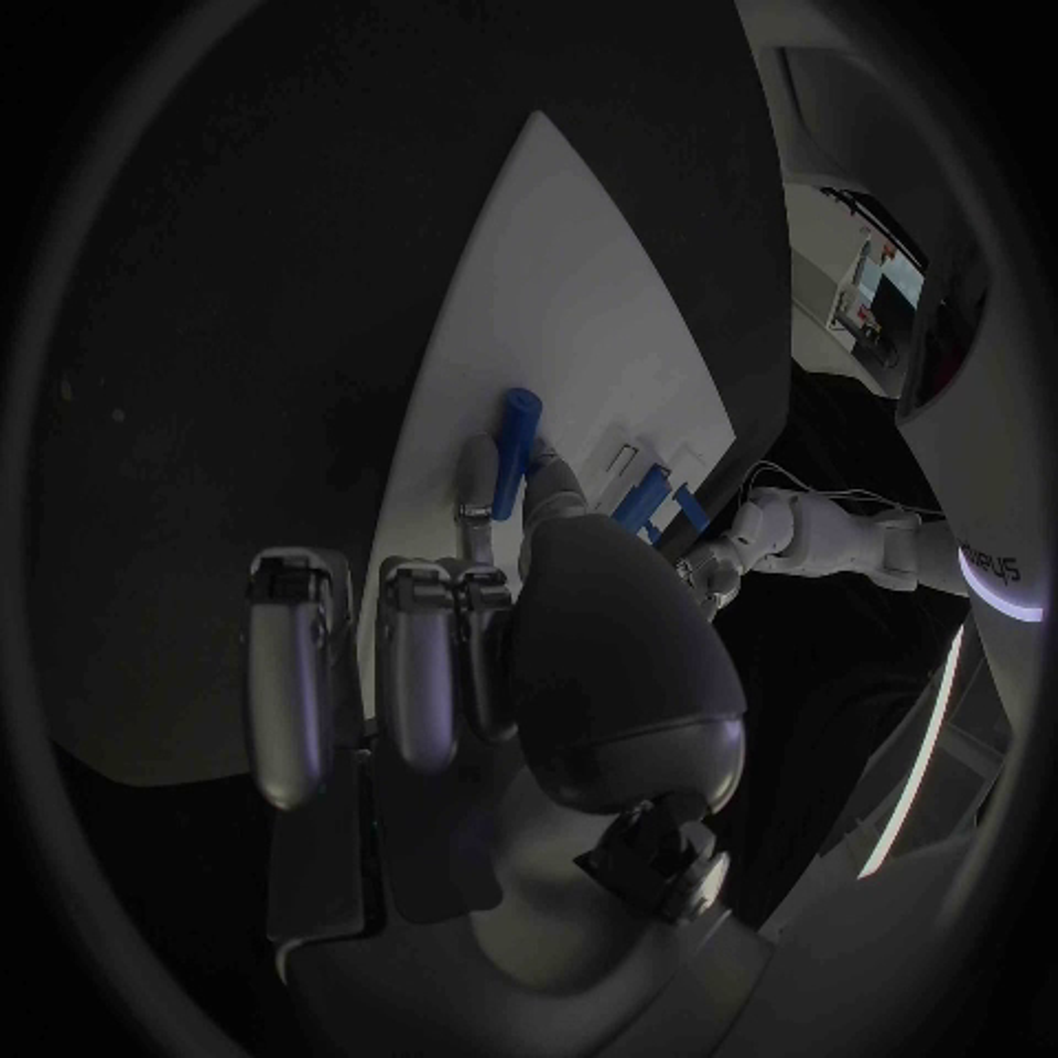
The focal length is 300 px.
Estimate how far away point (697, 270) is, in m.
0.120
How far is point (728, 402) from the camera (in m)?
0.246
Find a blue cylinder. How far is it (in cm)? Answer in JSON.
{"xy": [523, 408], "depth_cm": 10.9}
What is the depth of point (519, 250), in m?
0.079
